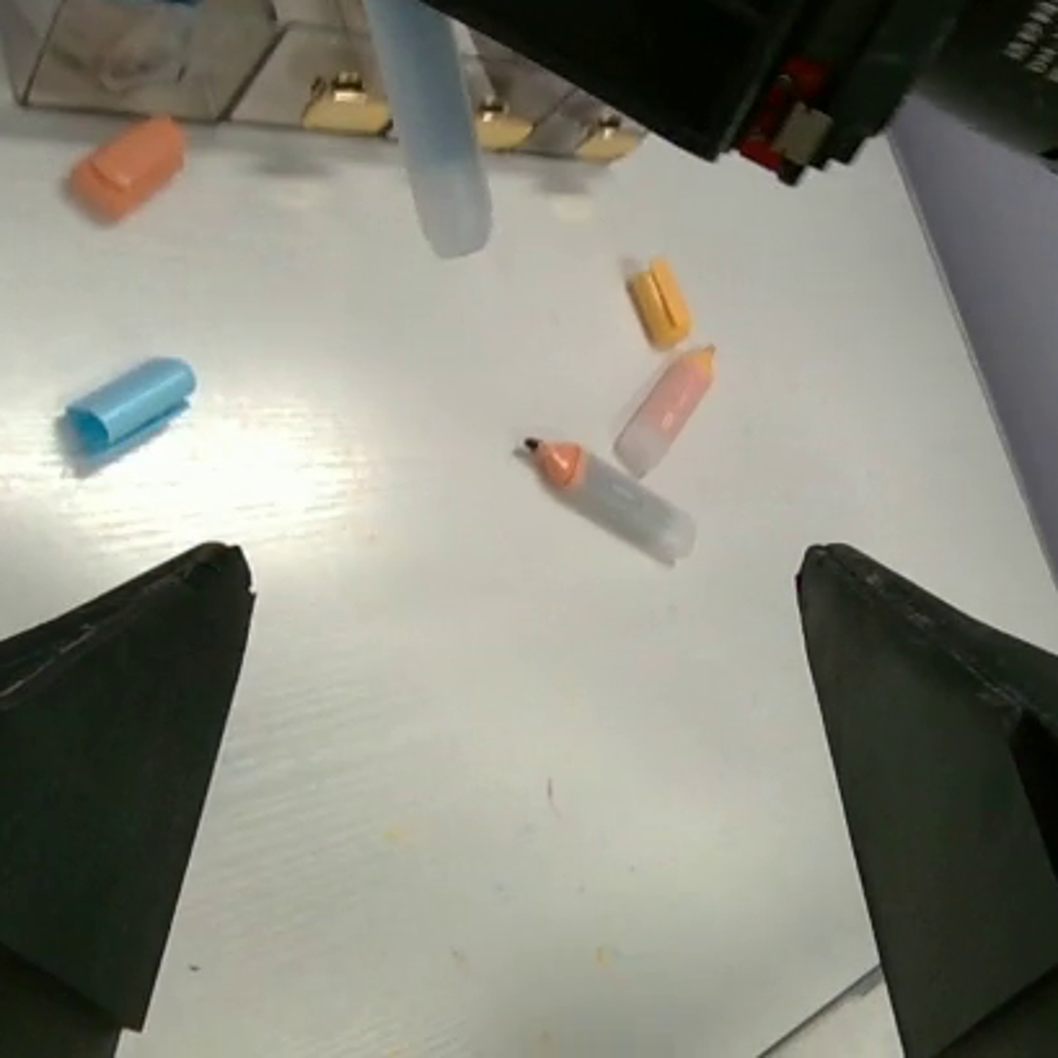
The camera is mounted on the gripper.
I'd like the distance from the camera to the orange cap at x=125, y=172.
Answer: 36.5 centimeters
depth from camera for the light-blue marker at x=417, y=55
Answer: 19.1 centimeters
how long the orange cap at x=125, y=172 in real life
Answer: 4.6 centimeters
